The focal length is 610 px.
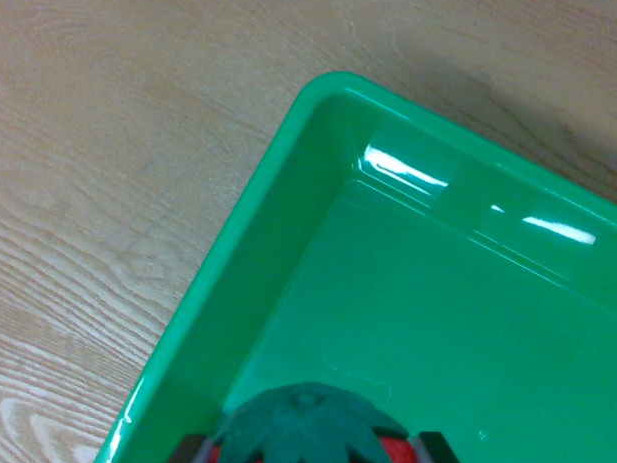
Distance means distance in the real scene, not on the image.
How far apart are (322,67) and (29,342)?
30.2 cm

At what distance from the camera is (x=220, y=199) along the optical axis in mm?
457

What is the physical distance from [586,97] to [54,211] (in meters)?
0.399

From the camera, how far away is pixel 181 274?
458mm

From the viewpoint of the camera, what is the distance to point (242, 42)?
1.511 feet

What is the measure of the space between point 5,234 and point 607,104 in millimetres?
453

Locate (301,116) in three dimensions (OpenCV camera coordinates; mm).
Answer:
(-4, -60, 320)

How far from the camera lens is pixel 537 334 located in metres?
0.424

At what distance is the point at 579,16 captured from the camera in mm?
437

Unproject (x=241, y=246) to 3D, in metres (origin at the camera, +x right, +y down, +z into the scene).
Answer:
(-0.036, 0.008, 0.328)

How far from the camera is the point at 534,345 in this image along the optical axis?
16.70 inches

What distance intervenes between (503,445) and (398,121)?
24.6 centimetres

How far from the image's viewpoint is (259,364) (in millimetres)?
441

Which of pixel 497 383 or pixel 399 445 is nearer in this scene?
pixel 399 445

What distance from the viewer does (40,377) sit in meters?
0.467

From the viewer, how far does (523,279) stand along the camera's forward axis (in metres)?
0.427

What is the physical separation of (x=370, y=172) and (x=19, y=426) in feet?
1.067

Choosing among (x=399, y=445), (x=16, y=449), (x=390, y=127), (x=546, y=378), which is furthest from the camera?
(x=16, y=449)

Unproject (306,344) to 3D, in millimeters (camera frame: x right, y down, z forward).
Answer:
(-1, 81, 438)

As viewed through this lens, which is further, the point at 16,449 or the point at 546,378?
the point at 16,449

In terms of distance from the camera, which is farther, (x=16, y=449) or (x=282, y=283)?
(x=16, y=449)

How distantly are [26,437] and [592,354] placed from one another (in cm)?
41.6

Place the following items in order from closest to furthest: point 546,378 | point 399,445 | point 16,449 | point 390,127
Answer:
point 399,445
point 390,127
point 546,378
point 16,449
